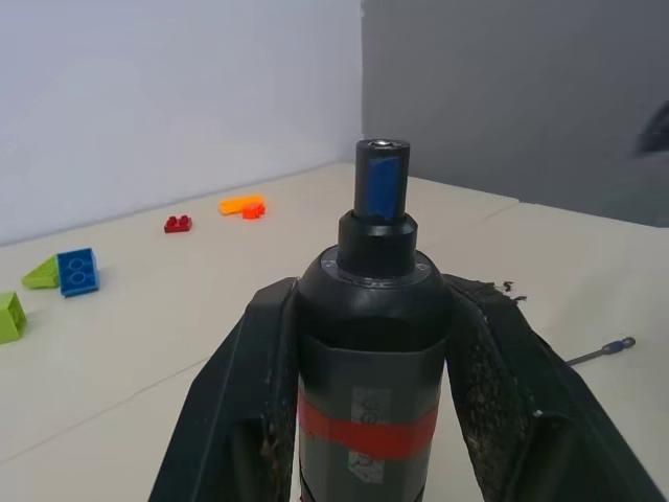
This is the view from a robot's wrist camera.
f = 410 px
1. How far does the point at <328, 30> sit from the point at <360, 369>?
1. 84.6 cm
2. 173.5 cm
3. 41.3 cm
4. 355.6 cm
1. 84.6 cm
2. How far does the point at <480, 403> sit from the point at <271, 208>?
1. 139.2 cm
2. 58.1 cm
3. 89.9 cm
2. 58.1 cm
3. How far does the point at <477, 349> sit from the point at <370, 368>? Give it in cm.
1.9 cm
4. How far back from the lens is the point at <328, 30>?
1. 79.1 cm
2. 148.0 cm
1. 79.1 cm
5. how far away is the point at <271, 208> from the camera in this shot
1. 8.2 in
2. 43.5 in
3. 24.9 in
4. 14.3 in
3. 24.9 in
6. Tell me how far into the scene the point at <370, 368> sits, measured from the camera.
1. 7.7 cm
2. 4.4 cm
1. 7.7 cm
